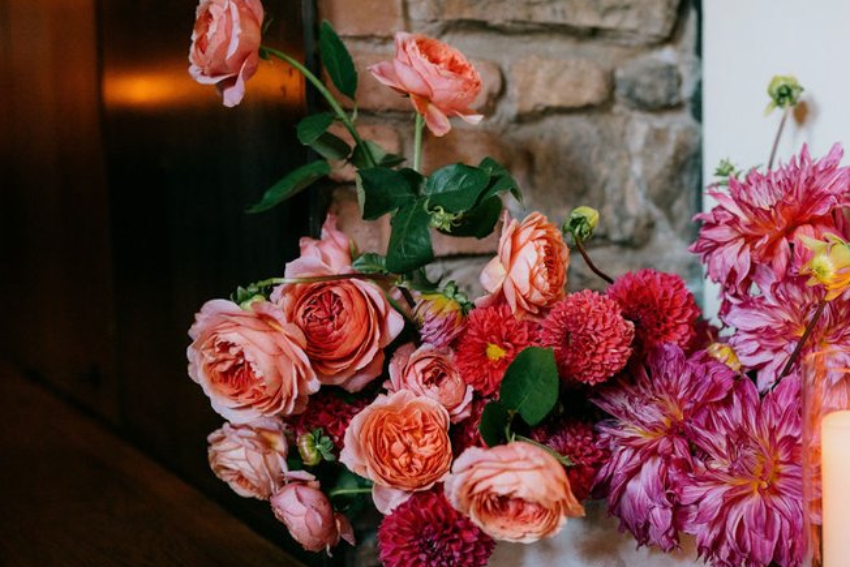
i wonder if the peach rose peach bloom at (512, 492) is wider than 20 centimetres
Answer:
No.
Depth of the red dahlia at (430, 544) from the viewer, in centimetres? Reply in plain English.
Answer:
From the viewpoint of this photo, the red dahlia at (430, 544) is 87.6 centimetres away.
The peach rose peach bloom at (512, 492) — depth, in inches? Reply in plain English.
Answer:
The range from the camera to the peach rose peach bloom at (512, 492) is 32.9 inches.
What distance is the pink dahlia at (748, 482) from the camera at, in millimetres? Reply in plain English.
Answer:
From the viewpoint of this photo, the pink dahlia at (748, 482) is 884 millimetres away.
